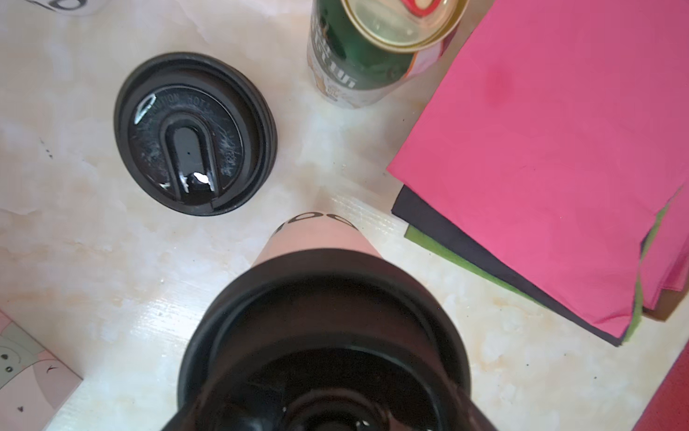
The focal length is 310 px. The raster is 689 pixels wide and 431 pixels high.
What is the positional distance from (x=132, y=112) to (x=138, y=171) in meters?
0.030

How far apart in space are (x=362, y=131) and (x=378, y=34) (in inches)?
4.71

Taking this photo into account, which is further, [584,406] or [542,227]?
[584,406]

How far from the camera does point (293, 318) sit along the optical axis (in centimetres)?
7.4

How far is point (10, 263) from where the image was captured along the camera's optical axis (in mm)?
215

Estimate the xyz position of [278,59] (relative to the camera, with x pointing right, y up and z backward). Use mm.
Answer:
(-48, 104, -224)

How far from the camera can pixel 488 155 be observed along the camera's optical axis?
193mm

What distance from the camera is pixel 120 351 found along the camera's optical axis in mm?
240

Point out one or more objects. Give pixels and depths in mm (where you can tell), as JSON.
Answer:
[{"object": "green can", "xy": [357, 50], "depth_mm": 131}, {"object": "takeout coffee", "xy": [317, 239]}, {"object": "loose black lid", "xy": [193, 131], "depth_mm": 167}]

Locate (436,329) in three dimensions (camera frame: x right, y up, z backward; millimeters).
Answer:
(26, -30, -90)

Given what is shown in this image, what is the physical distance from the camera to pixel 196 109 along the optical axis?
0.538 ft

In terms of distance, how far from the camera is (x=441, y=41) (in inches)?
5.06

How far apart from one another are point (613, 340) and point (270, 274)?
0.266 meters

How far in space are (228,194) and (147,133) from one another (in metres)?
0.052

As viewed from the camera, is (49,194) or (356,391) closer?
(356,391)

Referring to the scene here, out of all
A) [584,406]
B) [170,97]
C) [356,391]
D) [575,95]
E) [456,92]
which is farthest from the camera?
[584,406]

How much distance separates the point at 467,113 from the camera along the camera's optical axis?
18.5cm

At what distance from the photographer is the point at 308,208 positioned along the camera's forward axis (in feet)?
0.811
